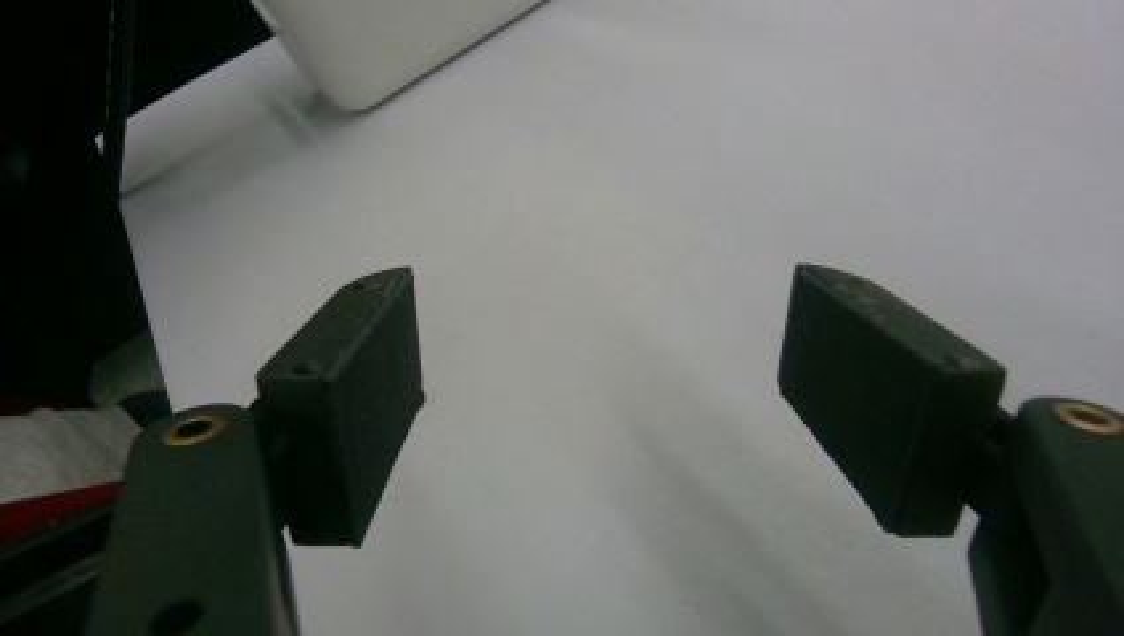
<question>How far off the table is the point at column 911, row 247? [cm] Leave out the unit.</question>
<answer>0.0</answer>
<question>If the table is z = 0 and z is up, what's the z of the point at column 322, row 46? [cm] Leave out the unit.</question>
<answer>4.8</answer>
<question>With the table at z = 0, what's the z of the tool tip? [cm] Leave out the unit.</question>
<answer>6.2</answer>
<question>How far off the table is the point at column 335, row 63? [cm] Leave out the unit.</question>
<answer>3.7</answer>
